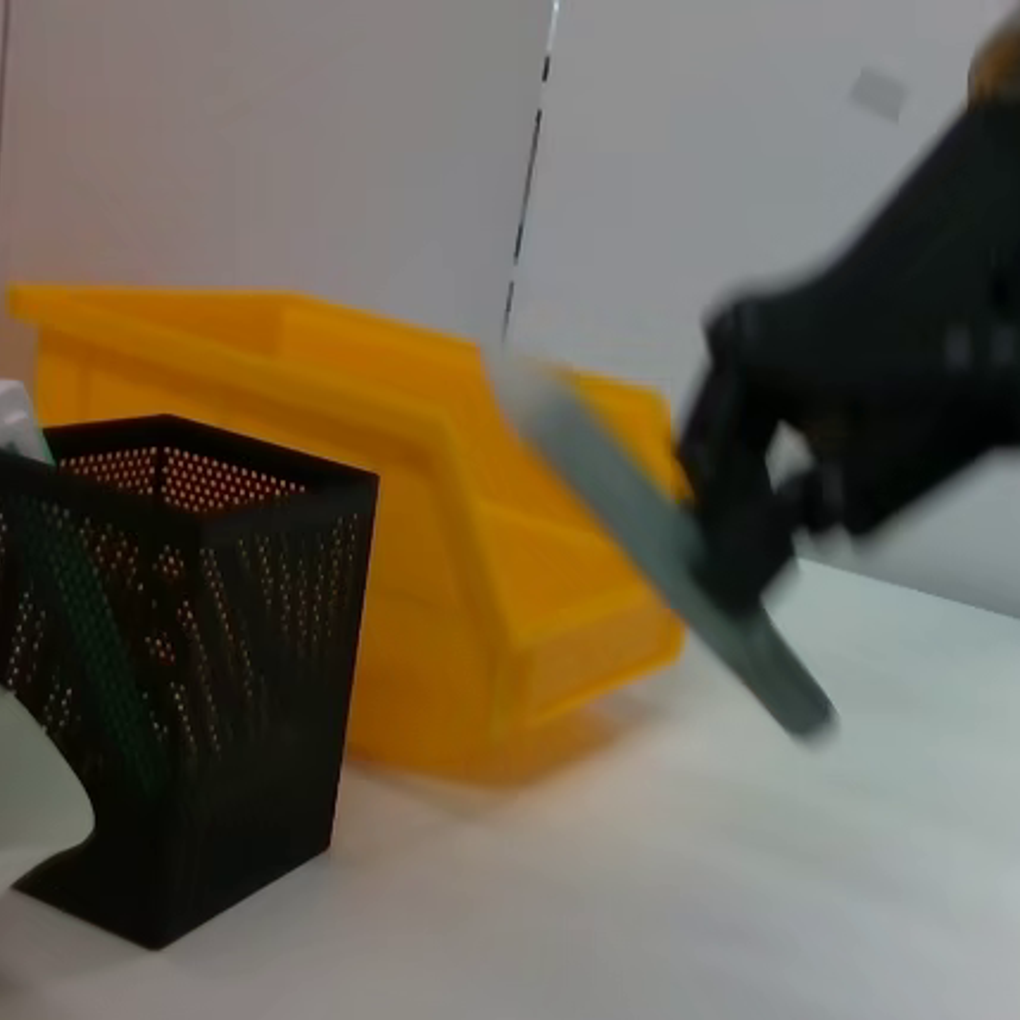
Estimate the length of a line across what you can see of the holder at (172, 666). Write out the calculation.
Real span ≈ 14.0 cm
Edges: (118, 936), (175, 418)
Span in the image = √((175 − 118)² + (936 − 418)²) = 521 px
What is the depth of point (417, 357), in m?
0.579
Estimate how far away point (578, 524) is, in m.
0.556
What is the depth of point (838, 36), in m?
0.799
